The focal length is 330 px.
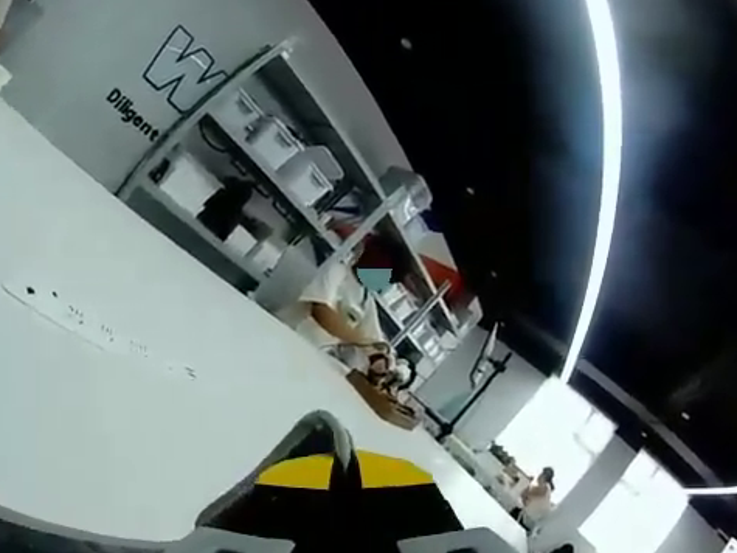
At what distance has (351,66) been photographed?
2.52m

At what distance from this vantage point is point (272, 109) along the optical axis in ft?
7.27

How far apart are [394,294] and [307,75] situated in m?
2.24

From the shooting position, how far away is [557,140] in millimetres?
1961

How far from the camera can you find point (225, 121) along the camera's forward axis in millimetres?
1634

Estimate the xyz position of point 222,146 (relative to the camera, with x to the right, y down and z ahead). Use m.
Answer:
(-1.077, -1.011, 2.189)

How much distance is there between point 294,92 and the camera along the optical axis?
6.530 ft

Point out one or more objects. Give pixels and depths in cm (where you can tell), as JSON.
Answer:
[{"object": "white bench", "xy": [24, 401]}, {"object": "power strip", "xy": [93, 336], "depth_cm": 23.6}]

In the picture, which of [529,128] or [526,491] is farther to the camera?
[526,491]

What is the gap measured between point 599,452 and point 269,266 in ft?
19.01

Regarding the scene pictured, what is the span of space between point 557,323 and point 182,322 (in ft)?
14.86

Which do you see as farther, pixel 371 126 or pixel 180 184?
pixel 371 126

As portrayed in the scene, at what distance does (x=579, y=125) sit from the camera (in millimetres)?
1701

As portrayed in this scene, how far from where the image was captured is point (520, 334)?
16.622 feet

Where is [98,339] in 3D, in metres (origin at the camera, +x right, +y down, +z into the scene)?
(-0.267, 0.056, 0.241)

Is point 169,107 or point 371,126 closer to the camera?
point 169,107

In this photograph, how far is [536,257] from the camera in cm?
327.3

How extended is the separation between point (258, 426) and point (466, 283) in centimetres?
492.0
